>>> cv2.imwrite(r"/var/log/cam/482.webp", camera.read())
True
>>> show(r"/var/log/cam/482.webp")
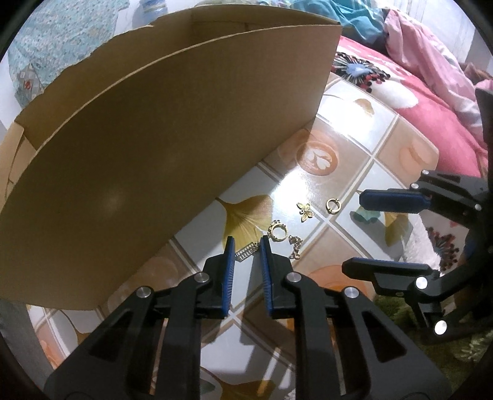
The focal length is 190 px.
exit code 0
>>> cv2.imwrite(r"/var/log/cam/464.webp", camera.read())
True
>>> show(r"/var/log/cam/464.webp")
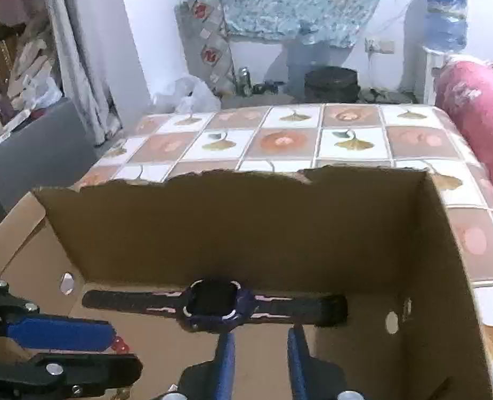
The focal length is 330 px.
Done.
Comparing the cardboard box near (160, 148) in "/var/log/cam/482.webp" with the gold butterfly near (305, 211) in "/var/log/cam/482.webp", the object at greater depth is the gold butterfly.
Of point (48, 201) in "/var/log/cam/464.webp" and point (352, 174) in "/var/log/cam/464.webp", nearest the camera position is point (352, 174) in "/var/log/cam/464.webp".
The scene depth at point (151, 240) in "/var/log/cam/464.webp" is 240 mm.
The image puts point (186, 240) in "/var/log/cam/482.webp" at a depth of 130 mm.
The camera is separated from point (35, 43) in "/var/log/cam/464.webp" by 1516 mm.
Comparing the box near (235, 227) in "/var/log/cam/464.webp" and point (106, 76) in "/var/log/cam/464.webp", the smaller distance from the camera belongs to the box near (235, 227) in "/var/log/cam/464.webp".
